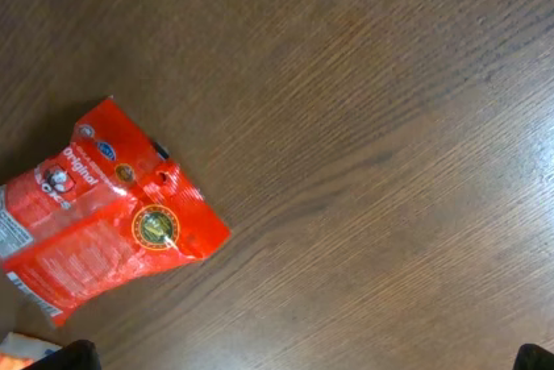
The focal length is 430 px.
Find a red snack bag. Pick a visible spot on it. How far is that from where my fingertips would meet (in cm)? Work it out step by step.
Where the fingertips would meet: pixel (303, 366), depth ≈ 9.5 cm
Red snack bag: pixel (101, 219), depth ≈ 25.5 cm
Ahead = object depth - fingertip depth = 25.5 - 9.5 = 16.0 cm
Right of the fingertips ≈ -12.1 cm
Down from the fingertips ≈ -2.9 cm
Distance = √(ahead² + right² + down²) = √(16.0² + (-12.1)² + (-2.9)²) = 20.3 cm
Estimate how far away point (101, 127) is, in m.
0.251
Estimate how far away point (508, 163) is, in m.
0.254
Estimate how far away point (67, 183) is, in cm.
24.4
